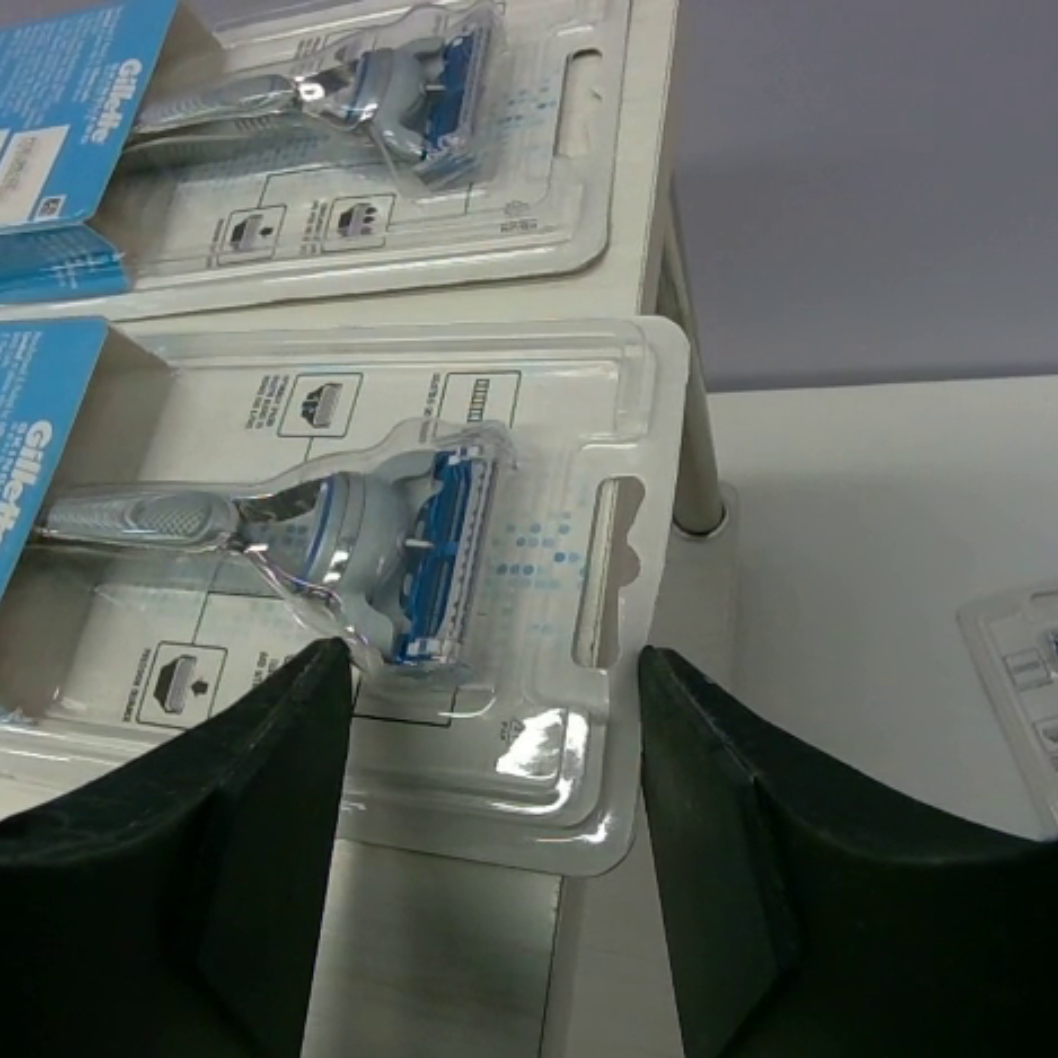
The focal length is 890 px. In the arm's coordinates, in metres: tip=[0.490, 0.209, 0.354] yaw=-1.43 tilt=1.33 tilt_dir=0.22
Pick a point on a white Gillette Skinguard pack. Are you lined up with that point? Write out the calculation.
White Gillette Skinguard pack: pixel (127, 163)
Where the gripper would land if lowered vertically: (481, 652)
Gap right in the picture ≈ -0.090 m
Gap up in the picture ≈ 0.132 m
Picture right, in the arm's axes = (cos(yaw), sin(yaw)) = (cos(-1.43), sin(-1.43)) = (0.140, -0.990)
Picture up, in the arm's axes = (-sin(yaw), cos(yaw)) = (0.990, 0.140)
Move = gap right × picture right + gap up × picture up = -0.090 × (0.140, -0.990) + 0.132 × (0.990, 0.140) = (0.118, 0.108) m
New position = tip + move = (0.490, 0.209) + (0.118, 0.108) = (0.608, 0.317) m
Length of the move = √(0.118² + 0.108²) = 0.160 m
Lined up (within 0.02 m)? 0.160 ≥ 0.02, so no
